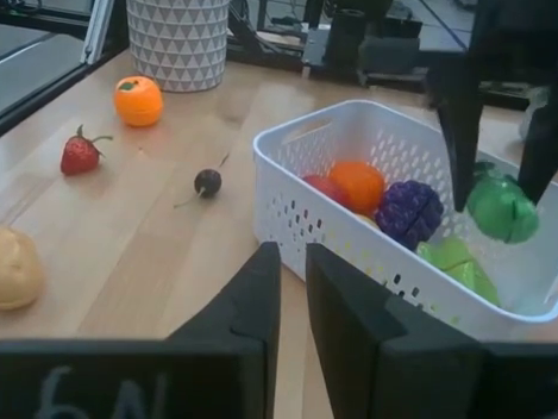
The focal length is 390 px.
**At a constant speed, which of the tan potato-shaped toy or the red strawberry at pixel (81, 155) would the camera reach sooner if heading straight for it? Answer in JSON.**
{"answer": "the tan potato-shaped toy"}

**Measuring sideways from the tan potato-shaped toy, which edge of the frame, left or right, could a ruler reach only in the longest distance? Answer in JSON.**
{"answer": "right"}

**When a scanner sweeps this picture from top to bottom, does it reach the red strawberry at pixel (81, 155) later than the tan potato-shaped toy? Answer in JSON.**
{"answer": "no"}

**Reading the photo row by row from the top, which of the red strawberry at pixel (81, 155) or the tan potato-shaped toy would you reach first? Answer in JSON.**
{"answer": "the red strawberry"}

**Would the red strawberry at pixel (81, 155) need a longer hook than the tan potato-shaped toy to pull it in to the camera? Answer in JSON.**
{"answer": "yes"}

